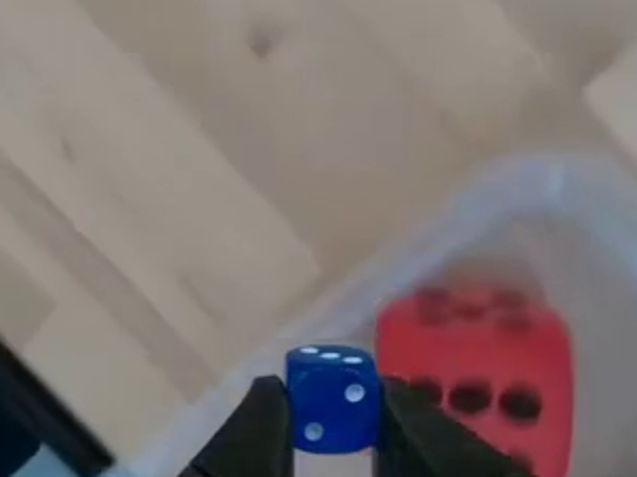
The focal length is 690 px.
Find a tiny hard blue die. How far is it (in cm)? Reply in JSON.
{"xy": [335, 402], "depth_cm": 9.9}
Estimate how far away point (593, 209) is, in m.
0.32
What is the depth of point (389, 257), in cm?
34.9
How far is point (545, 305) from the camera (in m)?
0.34
